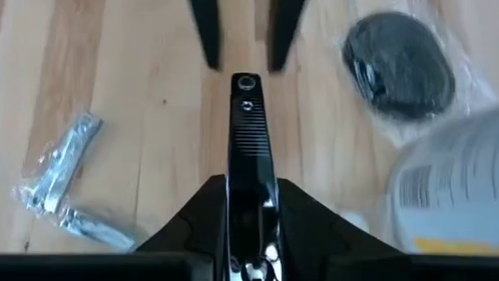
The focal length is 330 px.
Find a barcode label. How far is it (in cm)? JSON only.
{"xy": [415, 177], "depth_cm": 19.6}
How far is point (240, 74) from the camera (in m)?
0.120
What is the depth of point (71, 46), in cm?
27.3
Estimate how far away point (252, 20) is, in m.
0.276
